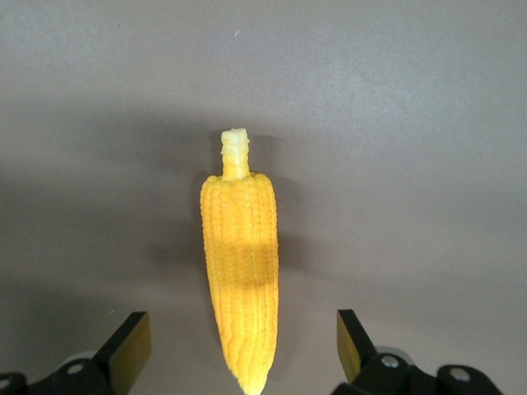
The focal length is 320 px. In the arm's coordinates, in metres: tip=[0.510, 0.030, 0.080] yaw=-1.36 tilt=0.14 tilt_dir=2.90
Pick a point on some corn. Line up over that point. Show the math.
Corn: at (240, 256)
Where the gripper would land: (251, 279)
Gap right in the picture ≈ -0.007 m
Gap up in the picture ≈ 0.016 m
Picture right, in the arm's axes = (cos(yaw), sin(yaw)) = (cos(-1.36), sin(-1.36)) = (0.209, -0.978)
Picture up, in the arm's axes = (-sin(yaw), cos(yaw)) = (0.978, 0.209)
Move = gap right * picture right + gap up * picture up = -0.007 * (0.209, -0.978) + 0.016 * (0.978, 0.209) = (0.014, 0.010) m
New position = tip + move = (0.510, 0.030) + (0.014, 0.010) = (0.524, 0.040) m
Distance to move = sqrt(0.014^2 + 0.010^2) = 0.017 m
Lined up already (within 0.02 m)? 0.017 < 0.02, so yes
